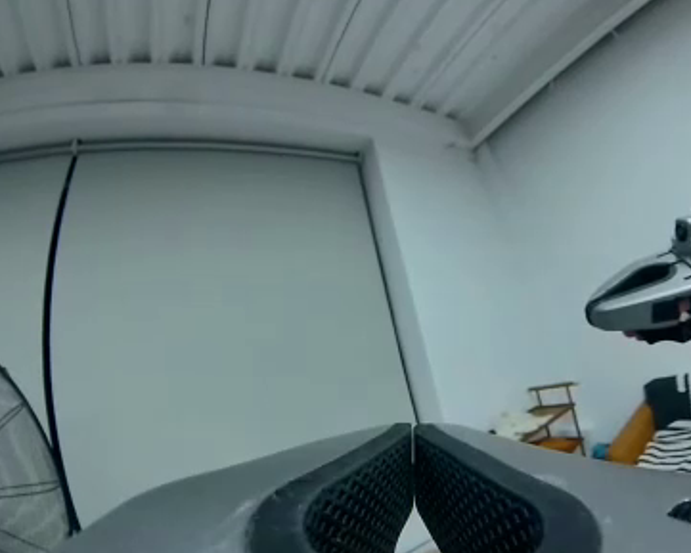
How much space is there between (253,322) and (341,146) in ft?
4.042

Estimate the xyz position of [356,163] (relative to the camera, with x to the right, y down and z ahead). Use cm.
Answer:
(6.2, -77.4, 192.6)

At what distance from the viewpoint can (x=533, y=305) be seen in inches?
70.46

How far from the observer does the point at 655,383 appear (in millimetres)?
986

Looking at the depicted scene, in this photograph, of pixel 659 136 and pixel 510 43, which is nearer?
pixel 659 136

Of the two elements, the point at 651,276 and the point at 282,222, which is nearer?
the point at 651,276

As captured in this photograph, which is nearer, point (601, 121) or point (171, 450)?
point (171, 450)

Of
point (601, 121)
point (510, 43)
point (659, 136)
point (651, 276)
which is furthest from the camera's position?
point (510, 43)

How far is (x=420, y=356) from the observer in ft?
4.725

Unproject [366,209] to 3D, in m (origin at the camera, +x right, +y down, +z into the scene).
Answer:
(0.127, -0.429, 1.830)

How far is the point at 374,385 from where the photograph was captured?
57.62 inches

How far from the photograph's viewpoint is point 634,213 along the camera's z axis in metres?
1.125

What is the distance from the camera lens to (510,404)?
4.740 ft

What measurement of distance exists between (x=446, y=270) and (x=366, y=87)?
1.321 metres

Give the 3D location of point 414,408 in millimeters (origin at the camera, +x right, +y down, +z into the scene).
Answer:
(362, 738, 1485)

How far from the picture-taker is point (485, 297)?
1.653 metres

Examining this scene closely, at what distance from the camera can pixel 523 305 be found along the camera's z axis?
1.761 metres

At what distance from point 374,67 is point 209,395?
6.567 feet

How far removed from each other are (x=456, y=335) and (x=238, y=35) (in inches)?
79.04

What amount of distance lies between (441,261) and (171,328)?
1.427 m

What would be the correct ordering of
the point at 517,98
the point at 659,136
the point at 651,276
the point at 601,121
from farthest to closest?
the point at 517,98 > the point at 601,121 > the point at 659,136 > the point at 651,276

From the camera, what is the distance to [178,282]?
1316 millimetres

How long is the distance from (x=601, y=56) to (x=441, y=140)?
128.5 centimetres
